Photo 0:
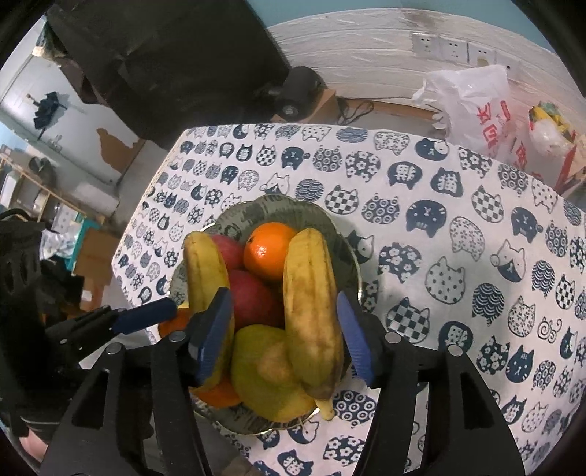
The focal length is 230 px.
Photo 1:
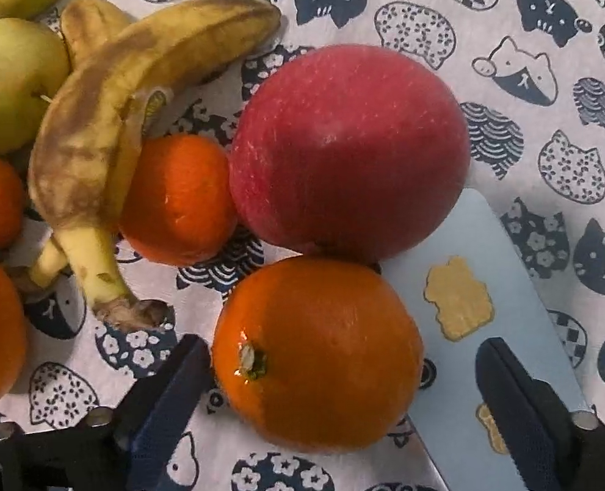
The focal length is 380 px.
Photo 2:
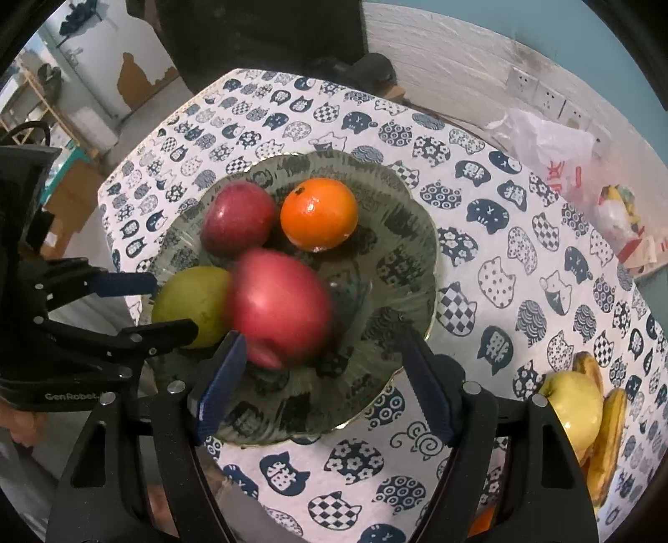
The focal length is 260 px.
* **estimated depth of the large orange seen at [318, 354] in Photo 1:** 8.9 centimeters
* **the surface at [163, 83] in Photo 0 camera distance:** 44.9 centimeters
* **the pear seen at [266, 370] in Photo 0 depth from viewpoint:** 12.7 centimeters
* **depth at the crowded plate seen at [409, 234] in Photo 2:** 20.9 centimeters
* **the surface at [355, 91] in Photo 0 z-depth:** 69.5 centimeters
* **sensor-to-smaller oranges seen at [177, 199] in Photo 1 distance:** 11.4 centimeters
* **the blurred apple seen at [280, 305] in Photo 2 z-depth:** 14.3 centimeters
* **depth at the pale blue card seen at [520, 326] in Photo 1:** 13.4 centimeters
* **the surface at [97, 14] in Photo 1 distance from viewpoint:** 13.4 centimeters
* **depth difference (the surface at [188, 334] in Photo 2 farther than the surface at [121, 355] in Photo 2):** 5.0 centimeters
